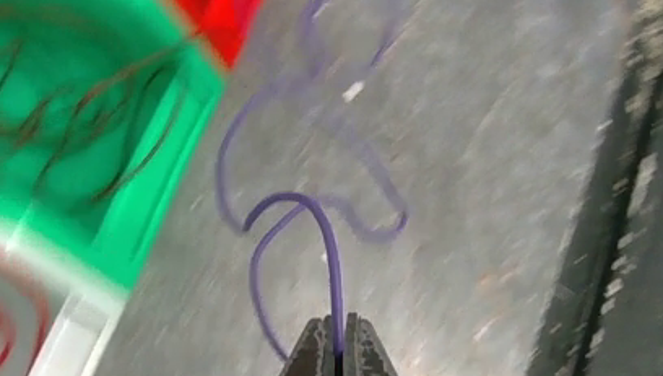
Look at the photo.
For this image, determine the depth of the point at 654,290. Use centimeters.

40.6 centimeters.

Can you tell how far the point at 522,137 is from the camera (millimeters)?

425 millimeters.

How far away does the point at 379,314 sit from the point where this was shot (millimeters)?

365 millimeters.

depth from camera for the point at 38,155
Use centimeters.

35.2 centimeters.

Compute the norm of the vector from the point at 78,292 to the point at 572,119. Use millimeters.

308 millimeters.

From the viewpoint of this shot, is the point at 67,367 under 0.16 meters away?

Nope.

